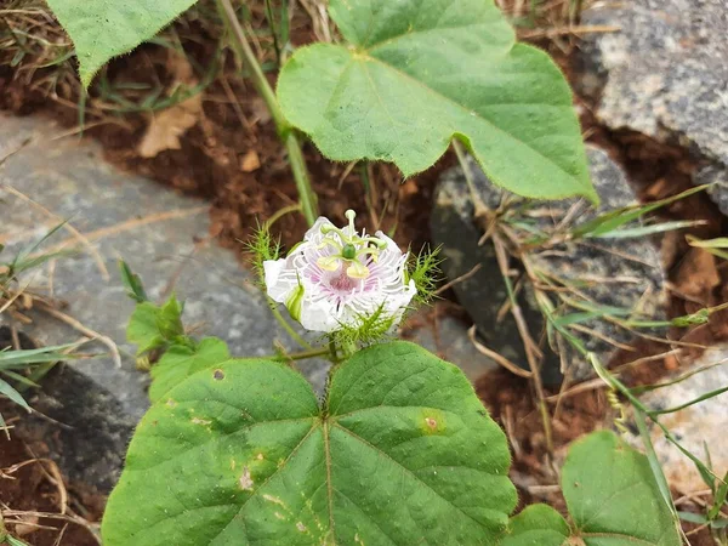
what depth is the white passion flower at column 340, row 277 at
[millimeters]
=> 292 mm.
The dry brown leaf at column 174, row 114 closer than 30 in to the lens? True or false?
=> True.
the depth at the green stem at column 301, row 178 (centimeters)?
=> 34.6 cm.
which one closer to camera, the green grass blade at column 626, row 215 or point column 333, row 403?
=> Point column 333, row 403.
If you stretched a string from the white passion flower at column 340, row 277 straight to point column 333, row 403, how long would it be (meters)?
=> 0.034 m.
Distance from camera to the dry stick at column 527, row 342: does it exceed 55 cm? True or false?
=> False.
